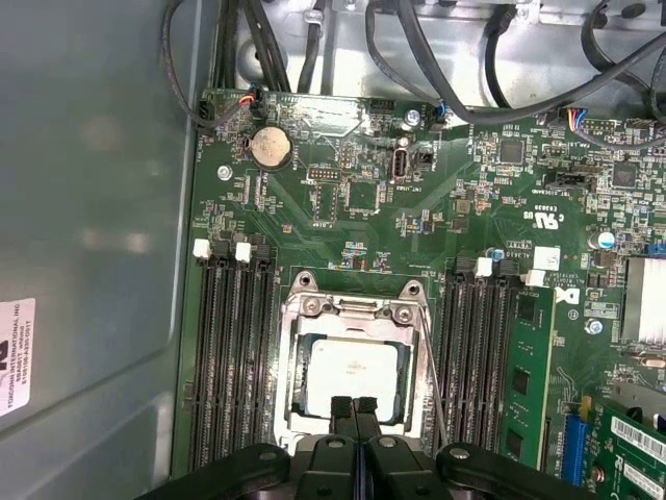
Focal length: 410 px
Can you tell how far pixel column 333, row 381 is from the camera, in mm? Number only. 204
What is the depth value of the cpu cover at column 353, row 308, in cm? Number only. 20.6
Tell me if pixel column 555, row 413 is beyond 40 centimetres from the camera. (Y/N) N
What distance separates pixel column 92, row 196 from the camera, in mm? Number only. 136
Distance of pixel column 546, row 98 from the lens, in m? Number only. 0.222
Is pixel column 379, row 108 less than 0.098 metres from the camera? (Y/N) N
